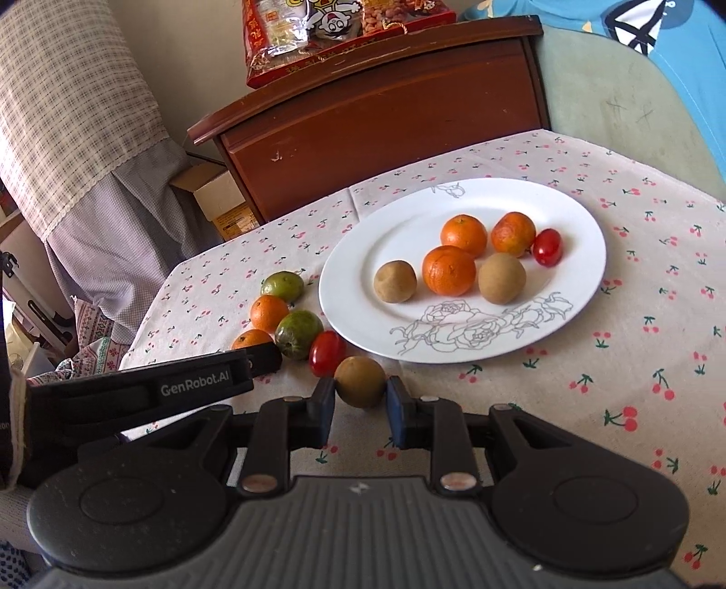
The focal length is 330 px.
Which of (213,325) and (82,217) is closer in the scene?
(213,325)

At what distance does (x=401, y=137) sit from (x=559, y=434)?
0.415 meters

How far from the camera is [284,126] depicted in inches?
15.26

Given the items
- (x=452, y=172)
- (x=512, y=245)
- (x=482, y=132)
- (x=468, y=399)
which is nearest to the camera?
(x=468, y=399)

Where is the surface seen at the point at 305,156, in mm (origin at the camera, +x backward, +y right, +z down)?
(-416, -71, -196)

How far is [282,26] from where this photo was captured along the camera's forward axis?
0.443m

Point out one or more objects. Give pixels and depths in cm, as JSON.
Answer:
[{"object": "kiwi", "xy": [360, 381], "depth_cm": 13.7}, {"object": "plate", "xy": [363, 253], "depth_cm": 26.7}]

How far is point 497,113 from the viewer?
14.72 inches

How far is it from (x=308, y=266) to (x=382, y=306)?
114 mm

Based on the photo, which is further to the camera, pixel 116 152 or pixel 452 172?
pixel 116 152

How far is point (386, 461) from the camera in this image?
0.469ft

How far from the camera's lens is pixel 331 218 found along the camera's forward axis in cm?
36.6

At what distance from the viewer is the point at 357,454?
151mm

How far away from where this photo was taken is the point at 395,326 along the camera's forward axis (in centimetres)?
19.3

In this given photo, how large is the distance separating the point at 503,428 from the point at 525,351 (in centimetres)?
9.6

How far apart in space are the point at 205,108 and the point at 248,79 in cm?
27.7

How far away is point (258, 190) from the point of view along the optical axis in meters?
0.444

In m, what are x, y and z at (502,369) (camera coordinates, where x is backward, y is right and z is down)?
(-0.156, 0.072, 0.032)
